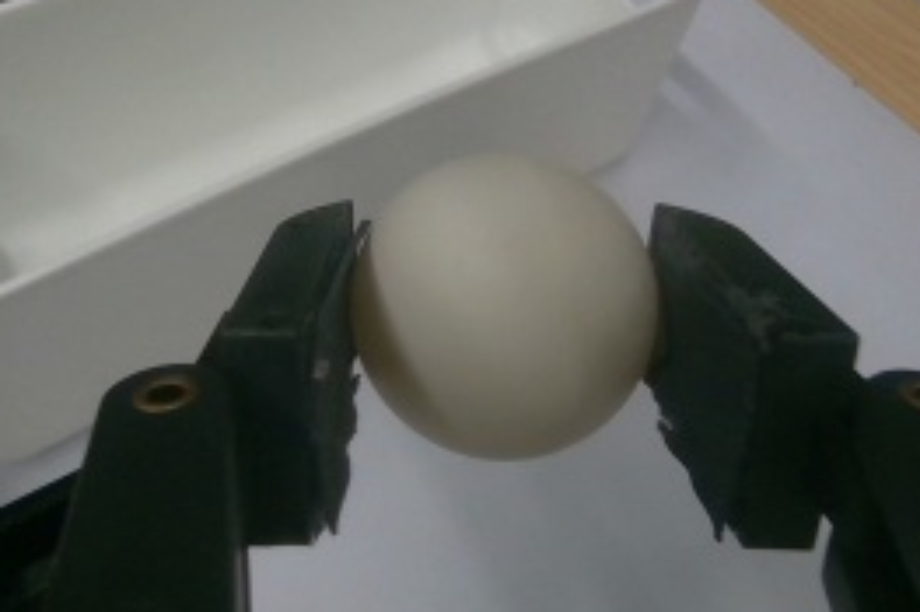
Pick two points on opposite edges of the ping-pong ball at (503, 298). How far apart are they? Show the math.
True size ≈ 4.1 cm
Edges: (503, 155), (503, 456)
Apparent size = 456 − 155 = 301 px
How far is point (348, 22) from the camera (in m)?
0.295
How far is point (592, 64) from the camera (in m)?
0.231
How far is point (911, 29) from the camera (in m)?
0.386
